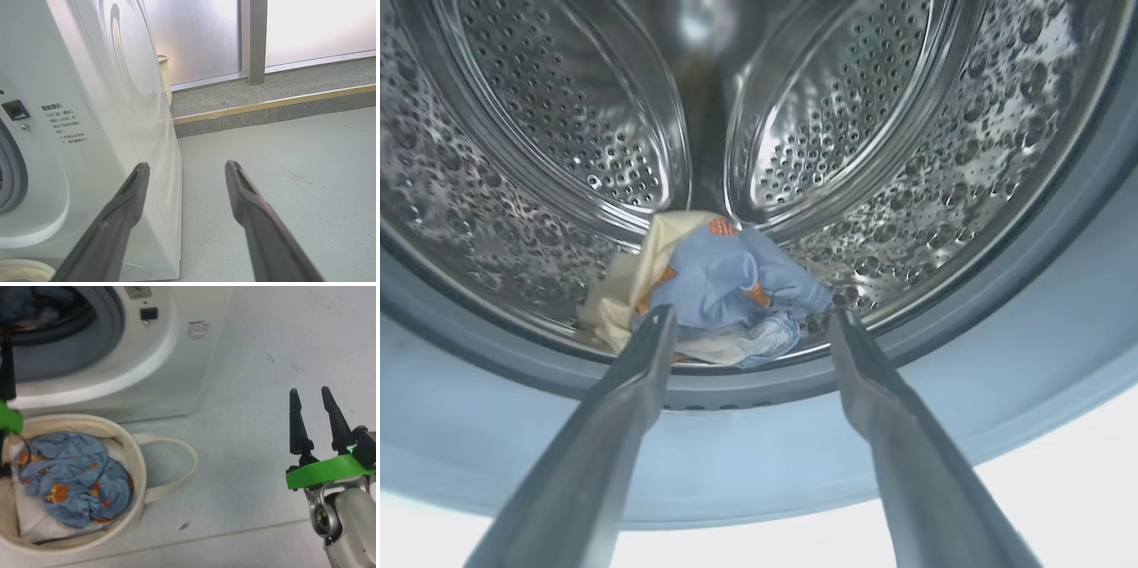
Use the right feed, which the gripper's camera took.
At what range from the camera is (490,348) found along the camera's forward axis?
18.8cm

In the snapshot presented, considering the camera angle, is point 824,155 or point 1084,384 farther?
point 824,155

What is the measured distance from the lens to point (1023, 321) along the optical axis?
16.7 cm

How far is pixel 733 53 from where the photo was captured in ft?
1.245

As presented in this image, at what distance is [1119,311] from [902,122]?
1.084 feet

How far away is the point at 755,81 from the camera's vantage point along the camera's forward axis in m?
0.400

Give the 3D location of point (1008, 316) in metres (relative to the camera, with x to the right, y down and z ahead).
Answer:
(0.112, 0.015, 0.174)

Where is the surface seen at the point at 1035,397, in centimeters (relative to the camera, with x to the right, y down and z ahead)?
(11.0, 4.6, 15.5)

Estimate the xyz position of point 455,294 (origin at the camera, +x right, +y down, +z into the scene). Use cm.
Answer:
(-14.2, 0.5, 18.1)

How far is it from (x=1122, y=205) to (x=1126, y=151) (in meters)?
0.021

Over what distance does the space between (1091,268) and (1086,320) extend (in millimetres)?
21

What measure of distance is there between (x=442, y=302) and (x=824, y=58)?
1.259 ft

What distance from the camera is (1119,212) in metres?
0.141

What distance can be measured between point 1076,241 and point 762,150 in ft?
1.144

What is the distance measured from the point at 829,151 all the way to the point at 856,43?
0.113m

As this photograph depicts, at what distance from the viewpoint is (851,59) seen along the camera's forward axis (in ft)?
1.278

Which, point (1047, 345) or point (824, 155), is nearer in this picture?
point (1047, 345)

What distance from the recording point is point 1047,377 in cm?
15.4

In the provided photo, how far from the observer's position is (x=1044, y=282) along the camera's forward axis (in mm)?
164

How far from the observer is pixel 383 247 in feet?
0.511
